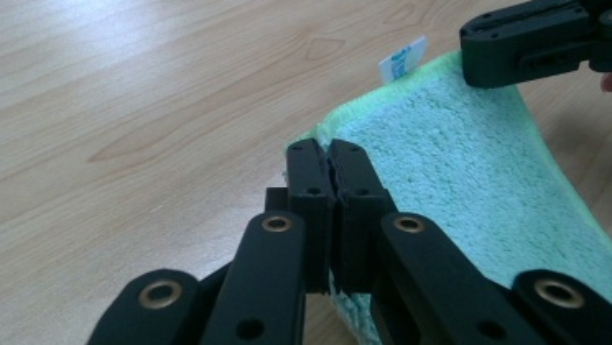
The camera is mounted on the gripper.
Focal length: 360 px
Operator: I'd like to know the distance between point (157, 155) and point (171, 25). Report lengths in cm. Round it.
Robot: The distance is about 9 cm.
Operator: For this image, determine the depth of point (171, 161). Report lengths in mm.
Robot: I'd estimate 160 mm.
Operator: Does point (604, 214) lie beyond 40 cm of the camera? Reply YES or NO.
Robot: NO
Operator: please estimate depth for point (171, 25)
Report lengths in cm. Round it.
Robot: It's roughly 21 cm from the lens.
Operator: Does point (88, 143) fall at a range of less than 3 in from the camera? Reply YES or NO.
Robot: NO
